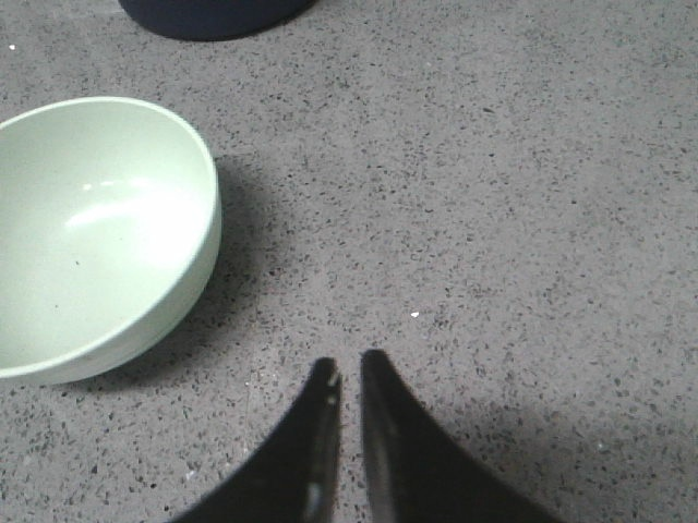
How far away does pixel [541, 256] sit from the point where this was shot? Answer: It's 24.8 centimeters away.
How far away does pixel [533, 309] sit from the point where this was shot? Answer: It's 23.5 centimeters away.
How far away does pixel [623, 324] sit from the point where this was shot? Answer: It's 22.8 centimeters away.
